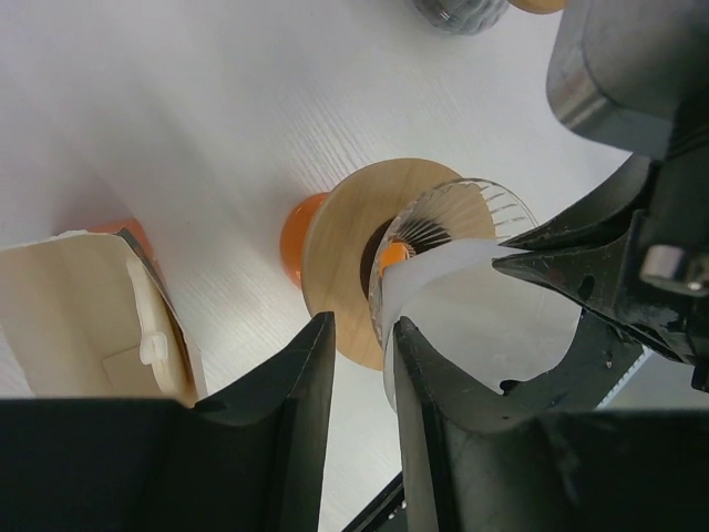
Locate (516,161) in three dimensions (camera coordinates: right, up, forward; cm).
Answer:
(15.6, 10.5, 42.9)

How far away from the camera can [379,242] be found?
0.230m

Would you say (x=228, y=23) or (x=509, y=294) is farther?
(x=228, y=23)

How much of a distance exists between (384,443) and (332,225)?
0.283 meters

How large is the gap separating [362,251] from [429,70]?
0.231 meters

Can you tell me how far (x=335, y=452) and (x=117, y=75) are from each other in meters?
0.352

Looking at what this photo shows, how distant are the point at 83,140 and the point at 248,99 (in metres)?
0.116

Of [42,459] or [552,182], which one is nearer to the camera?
[42,459]

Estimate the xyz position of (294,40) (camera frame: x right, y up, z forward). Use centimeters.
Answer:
(-5.1, 17.4, 33.1)

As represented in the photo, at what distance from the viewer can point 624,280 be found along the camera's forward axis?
0.090 metres

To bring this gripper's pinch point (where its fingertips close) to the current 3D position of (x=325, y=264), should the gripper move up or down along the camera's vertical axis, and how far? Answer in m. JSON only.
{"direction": "up", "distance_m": 0.020}

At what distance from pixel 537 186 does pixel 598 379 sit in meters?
0.254

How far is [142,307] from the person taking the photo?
21.6 cm

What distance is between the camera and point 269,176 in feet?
1.117

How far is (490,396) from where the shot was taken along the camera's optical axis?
0.079m

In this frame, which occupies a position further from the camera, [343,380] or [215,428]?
[343,380]

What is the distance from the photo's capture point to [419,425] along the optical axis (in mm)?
75

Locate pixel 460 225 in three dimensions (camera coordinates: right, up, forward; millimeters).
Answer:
(56, 23, 244)

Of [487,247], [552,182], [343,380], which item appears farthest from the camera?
[552,182]

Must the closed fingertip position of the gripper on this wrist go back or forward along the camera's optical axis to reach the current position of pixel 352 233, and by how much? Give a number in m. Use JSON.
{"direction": "forward", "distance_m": 0.075}

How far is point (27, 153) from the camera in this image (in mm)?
278

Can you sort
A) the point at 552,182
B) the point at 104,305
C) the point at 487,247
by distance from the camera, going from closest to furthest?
the point at 487,247 < the point at 104,305 < the point at 552,182

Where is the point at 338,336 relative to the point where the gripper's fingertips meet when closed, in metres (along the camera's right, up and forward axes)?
(-0.012, -0.018, 0.081)

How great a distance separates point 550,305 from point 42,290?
229 millimetres

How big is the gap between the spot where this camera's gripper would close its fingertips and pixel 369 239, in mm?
85

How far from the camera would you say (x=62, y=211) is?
0.291 m

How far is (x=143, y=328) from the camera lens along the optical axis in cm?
22.1
